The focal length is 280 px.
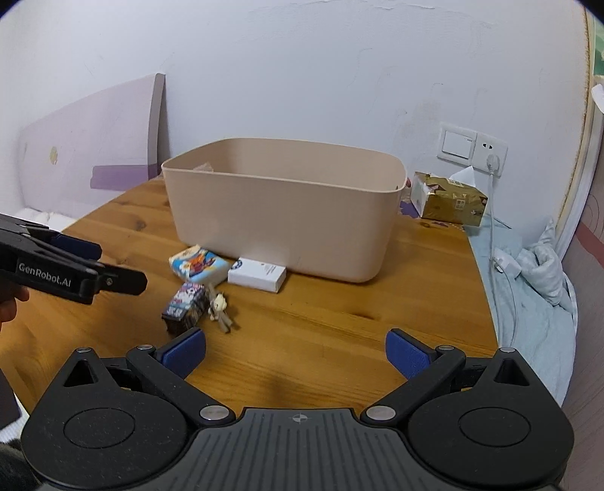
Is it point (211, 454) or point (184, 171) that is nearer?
point (211, 454)

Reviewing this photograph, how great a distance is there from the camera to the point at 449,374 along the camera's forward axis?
7.2 cm

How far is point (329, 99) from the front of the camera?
57.8 centimetres

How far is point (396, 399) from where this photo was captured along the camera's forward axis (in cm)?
6.3

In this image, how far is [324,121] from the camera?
2.014ft

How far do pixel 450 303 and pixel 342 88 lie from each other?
527mm

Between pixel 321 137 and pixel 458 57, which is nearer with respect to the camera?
pixel 458 57

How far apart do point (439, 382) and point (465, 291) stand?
0.299 m

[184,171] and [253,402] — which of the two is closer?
[253,402]

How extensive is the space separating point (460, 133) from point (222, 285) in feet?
1.942

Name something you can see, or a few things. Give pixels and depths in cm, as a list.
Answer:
- white box (257, 274): 30.4 cm
- purple board (87, 166): 81.1 cm
- wall socket (472, 145): 51.7 cm
- tiny bear charm (220, 306): 25.6 cm
- gold tissue box (447, 198): 44.7 cm
- colourful tissue pack (199, 264): 30.1 cm

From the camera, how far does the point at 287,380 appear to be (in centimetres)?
21.7

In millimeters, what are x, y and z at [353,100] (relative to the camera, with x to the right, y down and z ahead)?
(122, -382, 564)

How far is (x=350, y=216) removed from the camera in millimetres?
258

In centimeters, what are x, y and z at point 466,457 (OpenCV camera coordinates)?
(3.2, 3.7, 3.8)

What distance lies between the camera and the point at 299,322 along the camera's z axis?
271 millimetres

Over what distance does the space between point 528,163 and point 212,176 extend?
690 mm

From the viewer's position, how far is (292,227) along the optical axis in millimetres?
283
